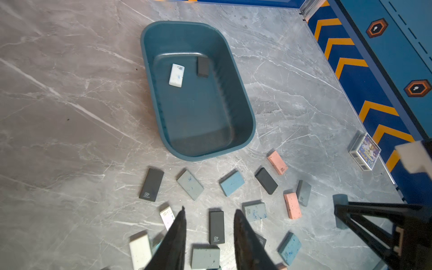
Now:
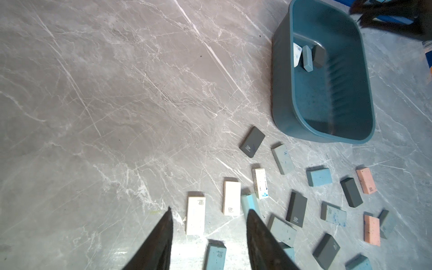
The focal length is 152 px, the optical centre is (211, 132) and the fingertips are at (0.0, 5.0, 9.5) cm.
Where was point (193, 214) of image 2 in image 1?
out of view
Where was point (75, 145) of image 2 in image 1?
out of view
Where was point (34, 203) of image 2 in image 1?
out of view
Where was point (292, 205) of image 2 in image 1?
[210, 226]
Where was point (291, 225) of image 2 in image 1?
[214, 246]
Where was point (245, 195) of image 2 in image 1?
[156, 244]
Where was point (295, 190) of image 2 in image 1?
[212, 208]
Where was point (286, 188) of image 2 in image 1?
[202, 210]
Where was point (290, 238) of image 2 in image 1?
[214, 261]
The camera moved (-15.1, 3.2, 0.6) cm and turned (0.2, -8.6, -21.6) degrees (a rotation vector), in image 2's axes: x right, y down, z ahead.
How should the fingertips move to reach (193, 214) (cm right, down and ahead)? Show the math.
In image 1: out of view, so can't triangulate
Depth by eye ~ 20.6 cm
Right of the camera ~ -2.4 cm
Down from the camera ~ 10.5 cm
From the fingertips = (right, down, depth) - fingertips = (-2.4, 10.5, 20.6) - (0.0, 5.0, 9.5) = (-2.4, 5.5, 11.1) cm
If I closed now, would that point be between the fingertips? no
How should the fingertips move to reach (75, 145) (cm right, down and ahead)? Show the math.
In image 1: out of view, so can't triangulate
Depth by eye ~ 19.5 cm
Right of the camera = (x - centre x) * depth / focal length = (75 - 211) * 19.5 / 152 = -17.4 cm
Down from the camera = (y - centre y) * depth / focal length = (145 - 132) * 19.5 / 152 = 1.7 cm
From the fingertips = (right, down, depth) - fingertips = (-17.4, 1.7, 19.5) - (0.0, 5.0, 9.5) = (-17.4, -3.3, 10.0) cm
If I closed now, would that point be between the fingertips? no
